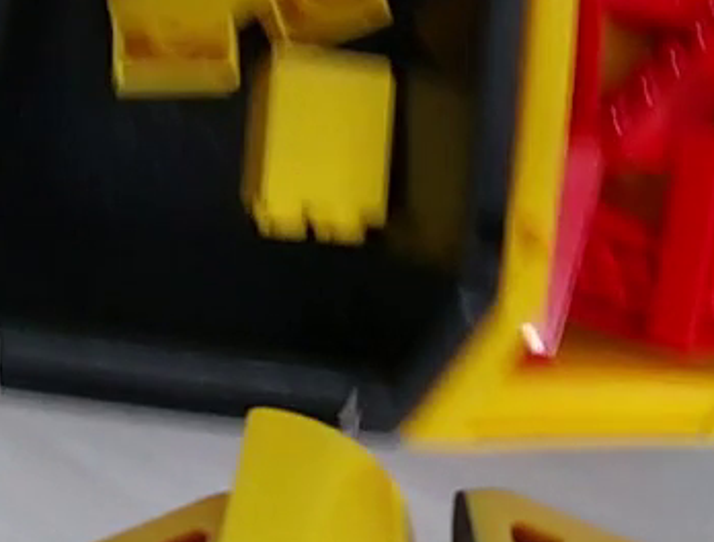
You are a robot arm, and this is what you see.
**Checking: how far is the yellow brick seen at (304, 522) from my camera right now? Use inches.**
2.7 in

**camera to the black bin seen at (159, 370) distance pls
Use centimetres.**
19.3 cm

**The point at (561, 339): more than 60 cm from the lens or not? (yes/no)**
no

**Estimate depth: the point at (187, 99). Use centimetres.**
23.6 cm

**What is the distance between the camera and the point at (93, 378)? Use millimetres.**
190 mm

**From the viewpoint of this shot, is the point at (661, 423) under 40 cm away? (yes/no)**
yes

